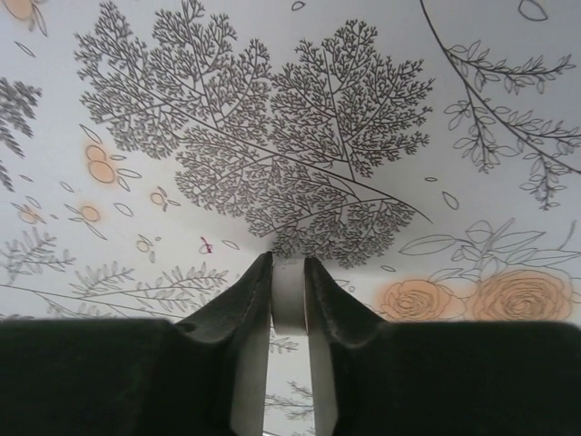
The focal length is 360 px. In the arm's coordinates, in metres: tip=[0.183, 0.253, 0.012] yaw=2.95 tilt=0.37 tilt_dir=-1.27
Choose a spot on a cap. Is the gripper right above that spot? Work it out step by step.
Cap: pixel (288, 295)
Going straight down, the gripper lands at: (288, 262)
Gap right in the picture ~ 0.003 m
Gap up in the picture ~ -0.006 m
Picture right, in the arm's axes = (cos(yaw), sin(yaw)) = (cos(2.95), sin(2.95)) = (-0.982, 0.190)
Picture up, in the arm's axes = (-sin(yaw), cos(yaw)) = (-0.190, -0.982)
Move = gap right * picture right + gap up * picture up = 0.003 * (-0.982, 0.190) + (-0.006) * (-0.190, -0.982) = (-0.002, 0.006) m
New position = tip + move = (0.183, 0.253) + (-0.002, 0.006) = (0.181, 0.259) m
Length of the move = sqrt((-0.002)**2 + 0.006**2) = 0.006 m
Lined up (within 0.02 m)? 0.006 < 0.02, so yes
